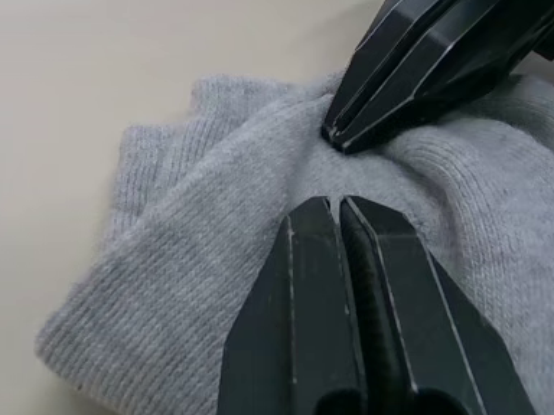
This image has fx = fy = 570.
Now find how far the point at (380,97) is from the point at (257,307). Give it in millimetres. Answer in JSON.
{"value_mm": 68}
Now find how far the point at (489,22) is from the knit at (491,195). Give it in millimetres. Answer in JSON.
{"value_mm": 49}
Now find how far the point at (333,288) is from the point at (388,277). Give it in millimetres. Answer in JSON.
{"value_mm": 7}
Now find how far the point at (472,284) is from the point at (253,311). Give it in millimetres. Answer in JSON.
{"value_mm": 39}
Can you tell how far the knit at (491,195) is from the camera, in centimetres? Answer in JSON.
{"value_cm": 10.2}
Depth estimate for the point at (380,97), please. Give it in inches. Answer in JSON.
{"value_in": 4.8}
